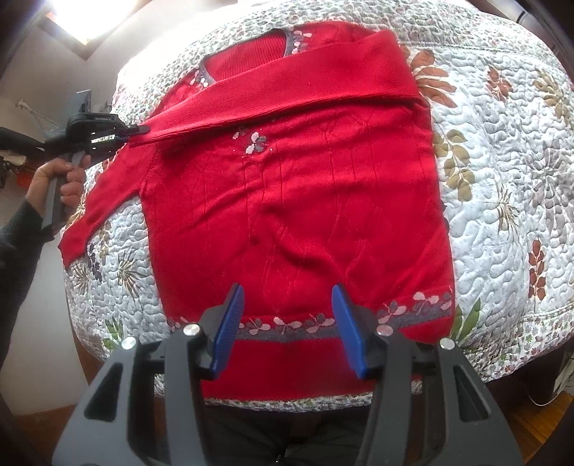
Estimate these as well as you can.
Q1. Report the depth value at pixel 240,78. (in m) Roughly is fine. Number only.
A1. 0.26

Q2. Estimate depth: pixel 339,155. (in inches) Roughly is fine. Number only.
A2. 9

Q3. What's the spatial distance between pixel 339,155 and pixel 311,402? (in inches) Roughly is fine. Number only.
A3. 13

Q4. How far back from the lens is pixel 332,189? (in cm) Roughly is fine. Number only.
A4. 23

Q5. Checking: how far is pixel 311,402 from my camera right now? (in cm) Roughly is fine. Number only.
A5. 25

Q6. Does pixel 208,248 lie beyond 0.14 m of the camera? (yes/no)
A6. yes

